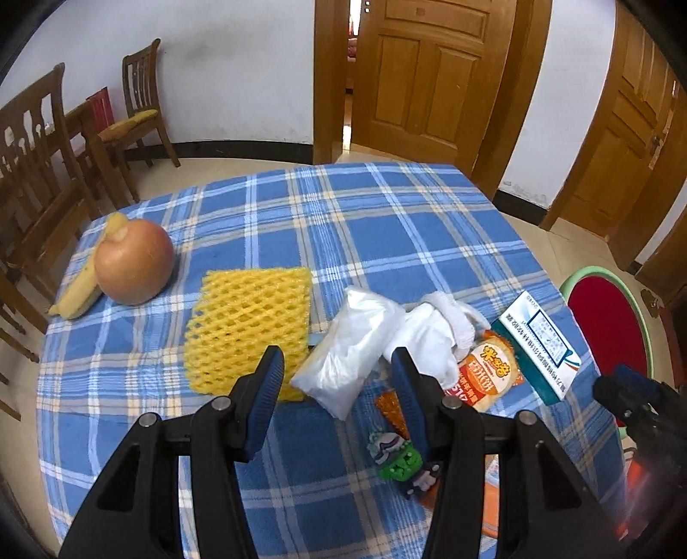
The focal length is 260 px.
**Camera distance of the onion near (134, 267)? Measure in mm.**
Roughly 150 millimeters.

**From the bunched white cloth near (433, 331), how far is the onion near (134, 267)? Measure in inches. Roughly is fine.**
Roughly 8 inches.

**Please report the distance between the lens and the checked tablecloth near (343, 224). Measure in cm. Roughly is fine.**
Roughly 25 centimeters.

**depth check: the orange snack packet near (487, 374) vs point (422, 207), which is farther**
Point (422, 207).

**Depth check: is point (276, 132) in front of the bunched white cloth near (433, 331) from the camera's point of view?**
No.

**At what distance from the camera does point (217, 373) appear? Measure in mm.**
Roughly 138 millimeters.

